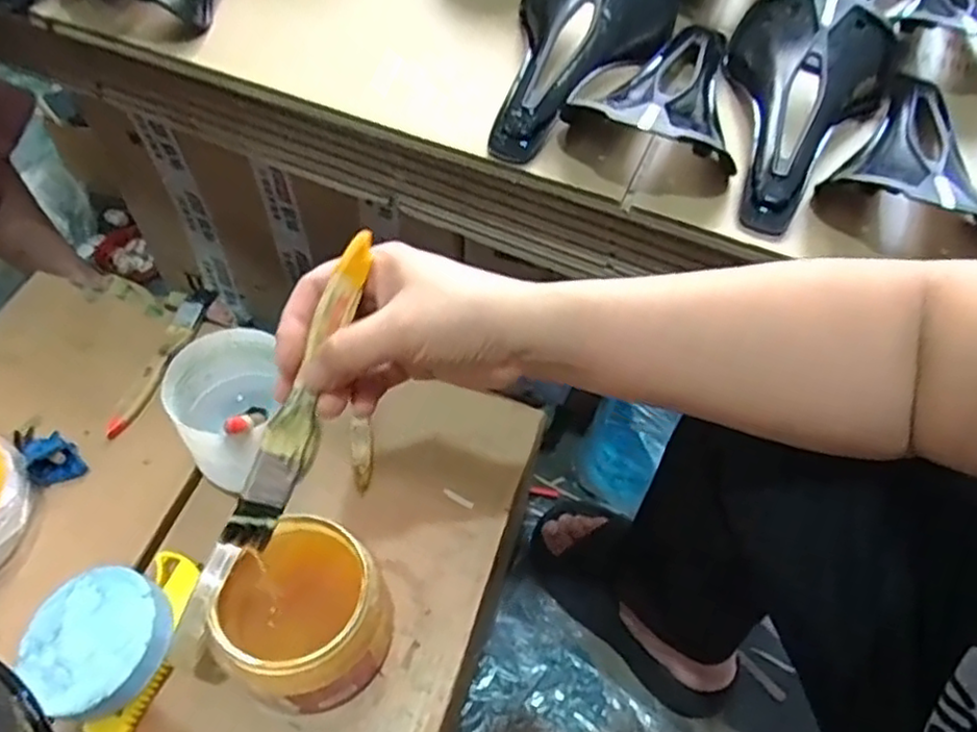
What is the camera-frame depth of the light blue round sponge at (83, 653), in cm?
48.5
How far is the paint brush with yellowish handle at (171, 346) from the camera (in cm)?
63.7
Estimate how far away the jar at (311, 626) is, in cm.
48.3
